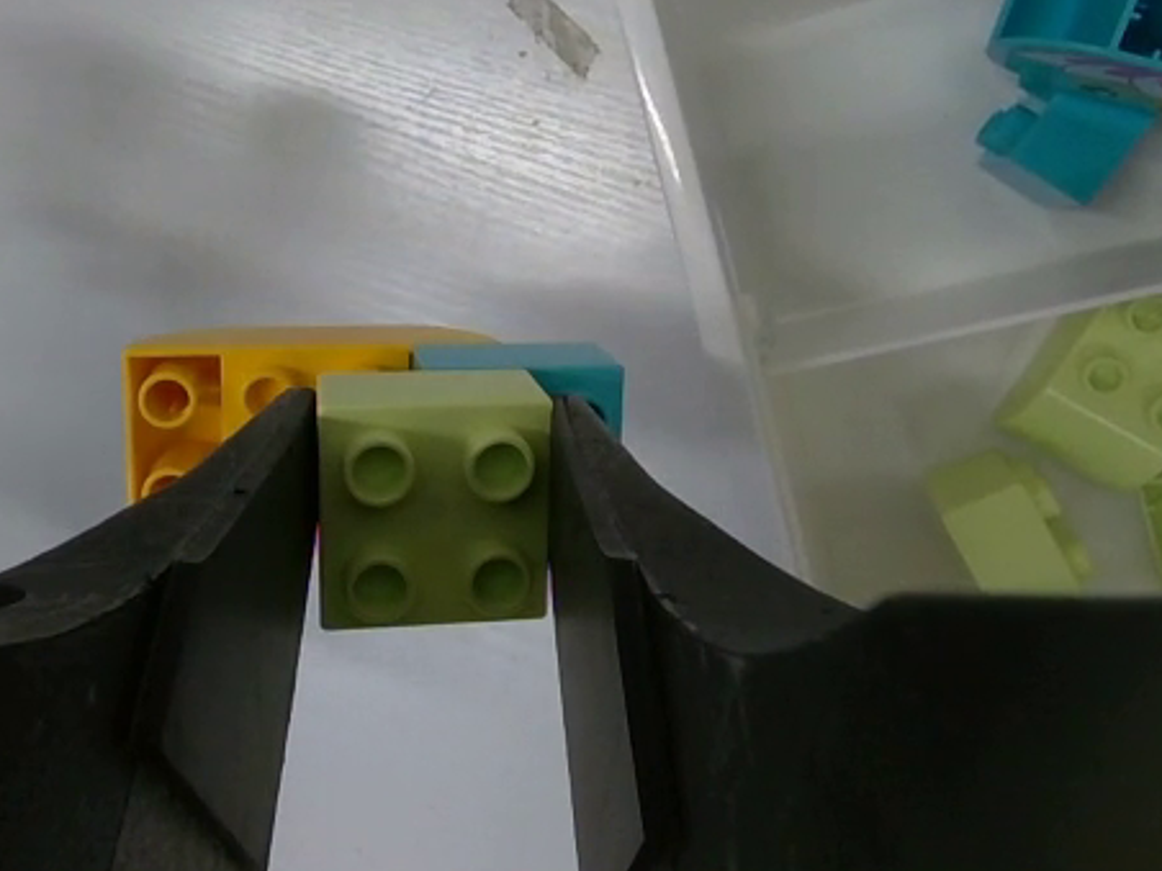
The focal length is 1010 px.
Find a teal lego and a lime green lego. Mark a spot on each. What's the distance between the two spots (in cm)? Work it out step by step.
Teal lego: pixel (533, 366), depth ≈ 15.4 cm
Lime green lego: pixel (433, 499), depth ≈ 13.2 cm
Offset across the image ≈ 2.1 cm
Depth offset = 15.4 − 13.2 = 2.2 cm
Total distance = √(offset across the image² + depth offset²) = √(2.1² + 2.2²) = 3.0 cm
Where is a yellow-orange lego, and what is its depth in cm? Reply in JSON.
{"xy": [206, 409], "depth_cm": 16.8}
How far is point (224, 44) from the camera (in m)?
0.305
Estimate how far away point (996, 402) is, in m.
0.255
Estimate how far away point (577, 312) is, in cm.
28.4
